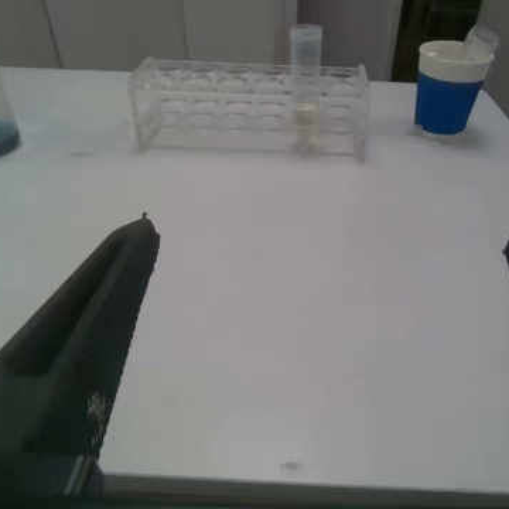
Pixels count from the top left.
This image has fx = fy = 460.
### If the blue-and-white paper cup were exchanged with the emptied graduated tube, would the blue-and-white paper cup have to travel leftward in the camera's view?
Yes.

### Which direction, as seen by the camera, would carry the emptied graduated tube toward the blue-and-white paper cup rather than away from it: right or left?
Right.

